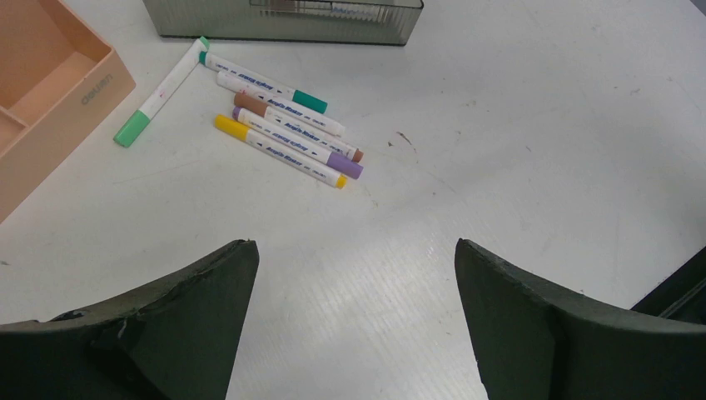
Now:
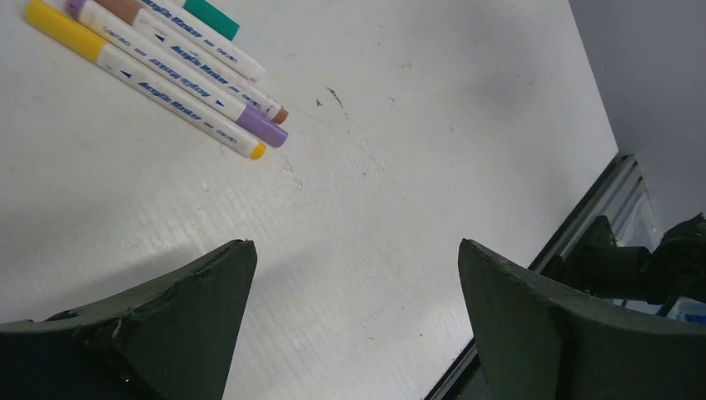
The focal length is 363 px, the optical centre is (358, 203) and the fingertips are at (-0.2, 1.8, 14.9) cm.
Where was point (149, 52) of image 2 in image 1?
[272, 129]
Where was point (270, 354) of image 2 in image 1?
[355, 332]
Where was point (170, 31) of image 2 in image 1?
[283, 115]
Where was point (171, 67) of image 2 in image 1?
[284, 136]
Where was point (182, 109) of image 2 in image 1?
[290, 159]
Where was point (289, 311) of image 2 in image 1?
[369, 300]
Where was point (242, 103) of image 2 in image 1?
[329, 151]
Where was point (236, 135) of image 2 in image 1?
[325, 172]
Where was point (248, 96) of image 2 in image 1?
[333, 146]
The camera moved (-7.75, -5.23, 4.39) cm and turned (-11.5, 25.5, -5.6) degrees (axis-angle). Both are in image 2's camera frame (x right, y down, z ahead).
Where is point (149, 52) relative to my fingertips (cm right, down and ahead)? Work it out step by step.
Same point in image 1: (272, 129)
Lens distortion: small
Corrected for the turn = (272, 129) rotated by (11.5, -25.5, 5.6) degrees = (65, -4)
Parallax in x = 65 - 149 = -84 px
Pixels from centre = 65 - 358 = -293 px
Depth = (focal length * move right - pixels from centre * move ahead) / parallax = (363 * (-7.75) - (-293) * 4.39) / (-84) = (-2813.25 - (-1286.27)) / (-84) = -1526.98 / (-84) = 18.2 cm
Right of the camera: about -10.7 cm
Down from the camera: about -7.6 cm
From the fingertips = (right, down, depth) - fingertips = (-10.7, -7.6, 18.2) - (-0.2, 1.8, 14.9) = (-10.5, -9.4, 3.3) cm
Would closing now pinch that exact spot? no
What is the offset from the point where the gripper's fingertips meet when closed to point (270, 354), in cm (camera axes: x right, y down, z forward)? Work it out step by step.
Same point in image 1: (355, 332)
Lens distortion: small
Corrected for the turn = (355, 332) rotated by (11.5, -25.5, 5.6) degrees = (175, 254)
Parallax in y = 254 - 354 = -100 px
Pixels from centre = 254 - 203 = 51 px
Depth = (focal length * move down - pixels from centre * move ahead) / parallax = (363 * (-5.23) - 51 * 4.39) / (-100) = (-1898.49 - 223.89) / (-100) = -2122.38 / (-100) = 21.2 cm
Right of the camera = (x - centre x) * depth / focal length = (270 - 358) * 21.2 / 363 = -5.1 cm
Down from the camera = (y - centre y) * depth / focal length = (354 - 203) * 21.2 / 363 = 8.8 cm
From the fingertips = (right, down, depth) - fingertips = (-5.1, 8.8, 21.2) - (-0.2, 1.8, 14.9) = (-4.9, 7.0, 6.3) cm
Would closing now pinch that exact spot? no
